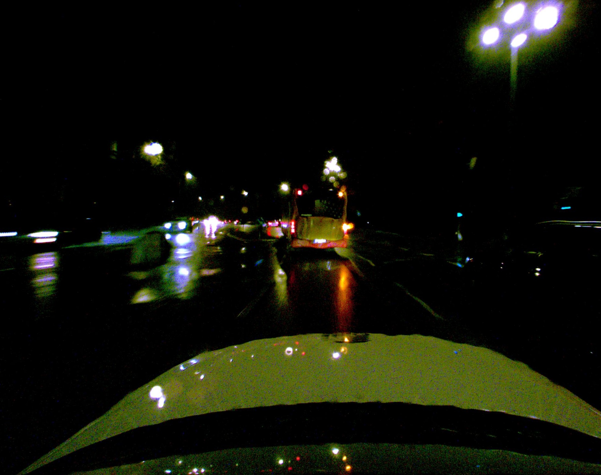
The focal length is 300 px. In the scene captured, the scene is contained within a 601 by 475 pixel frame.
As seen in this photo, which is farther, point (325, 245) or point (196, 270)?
point (325, 245)

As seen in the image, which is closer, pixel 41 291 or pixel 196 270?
pixel 41 291

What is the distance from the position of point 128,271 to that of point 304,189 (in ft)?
22.6

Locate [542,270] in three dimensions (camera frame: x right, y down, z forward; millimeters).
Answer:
(2984, 405, 3331)

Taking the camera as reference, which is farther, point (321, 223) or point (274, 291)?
point (321, 223)

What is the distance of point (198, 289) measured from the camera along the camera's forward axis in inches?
277

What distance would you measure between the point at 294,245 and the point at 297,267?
0.97m

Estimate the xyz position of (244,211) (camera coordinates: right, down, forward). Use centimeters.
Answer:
(-389, -192, 2236)

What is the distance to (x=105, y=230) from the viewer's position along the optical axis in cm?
1869

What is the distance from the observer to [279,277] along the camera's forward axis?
8.30 m

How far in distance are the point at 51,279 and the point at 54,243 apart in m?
9.09

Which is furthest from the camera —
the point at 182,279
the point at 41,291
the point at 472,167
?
the point at 472,167

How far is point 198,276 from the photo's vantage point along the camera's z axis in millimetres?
8349

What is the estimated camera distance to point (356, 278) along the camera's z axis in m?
8.08

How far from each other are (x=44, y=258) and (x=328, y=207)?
413 inches

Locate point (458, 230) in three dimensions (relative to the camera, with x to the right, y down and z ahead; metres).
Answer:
(14.59, -0.57, 25.77)

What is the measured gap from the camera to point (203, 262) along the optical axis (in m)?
10.9

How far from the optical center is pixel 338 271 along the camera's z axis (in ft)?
43.3

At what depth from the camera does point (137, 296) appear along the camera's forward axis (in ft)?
21.1

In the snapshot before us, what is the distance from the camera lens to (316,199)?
13.0 metres

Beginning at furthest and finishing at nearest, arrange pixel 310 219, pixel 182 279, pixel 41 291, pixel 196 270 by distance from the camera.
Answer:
1. pixel 310 219
2. pixel 196 270
3. pixel 182 279
4. pixel 41 291

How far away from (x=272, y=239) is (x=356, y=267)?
512 inches

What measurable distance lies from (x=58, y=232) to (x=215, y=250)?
7.22 metres
